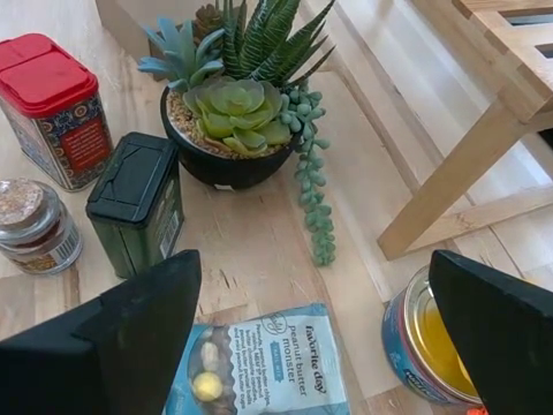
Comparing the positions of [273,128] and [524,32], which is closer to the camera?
[524,32]

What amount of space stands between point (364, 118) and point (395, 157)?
0.054 meters

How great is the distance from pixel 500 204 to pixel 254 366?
0.274 metres

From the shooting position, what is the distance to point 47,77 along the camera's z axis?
223 mm

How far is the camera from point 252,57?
0.829 ft

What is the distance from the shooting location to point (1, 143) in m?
0.288

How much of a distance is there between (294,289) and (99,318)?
21.0 centimetres

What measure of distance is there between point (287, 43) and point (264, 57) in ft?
0.059

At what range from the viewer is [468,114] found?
41.0 centimetres

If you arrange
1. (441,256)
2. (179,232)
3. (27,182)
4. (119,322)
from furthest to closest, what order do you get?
(179,232) → (27,182) → (441,256) → (119,322)

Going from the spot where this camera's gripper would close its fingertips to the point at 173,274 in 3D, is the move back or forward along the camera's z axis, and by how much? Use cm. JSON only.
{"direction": "back", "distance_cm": 2.4}

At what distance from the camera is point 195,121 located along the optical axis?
0.810 feet

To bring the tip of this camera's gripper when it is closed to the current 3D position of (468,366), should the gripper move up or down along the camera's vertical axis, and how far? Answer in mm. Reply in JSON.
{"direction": "down", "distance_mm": 20}

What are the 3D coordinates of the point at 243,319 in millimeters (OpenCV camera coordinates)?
(-22, 75, 249)

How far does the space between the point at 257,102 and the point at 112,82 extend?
0.565 feet

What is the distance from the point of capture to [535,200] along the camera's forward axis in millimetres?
355

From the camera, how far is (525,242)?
0.327 m

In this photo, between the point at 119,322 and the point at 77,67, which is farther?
the point at 77,67

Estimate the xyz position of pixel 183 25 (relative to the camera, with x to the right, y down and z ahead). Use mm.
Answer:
(-60, -118, 242)

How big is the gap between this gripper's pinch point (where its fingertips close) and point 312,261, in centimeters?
17.5

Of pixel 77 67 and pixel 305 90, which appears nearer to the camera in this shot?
pixel 77 67

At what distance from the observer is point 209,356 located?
0.699 feet

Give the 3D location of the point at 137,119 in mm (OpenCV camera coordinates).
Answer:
(-120, -76, 324)

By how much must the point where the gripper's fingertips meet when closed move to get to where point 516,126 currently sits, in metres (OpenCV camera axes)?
(0.100, -0.057, 0.062)

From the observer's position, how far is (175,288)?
8.5 cm

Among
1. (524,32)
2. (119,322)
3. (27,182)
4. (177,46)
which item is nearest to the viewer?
(119,322)

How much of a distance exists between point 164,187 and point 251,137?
6.7 centimetres
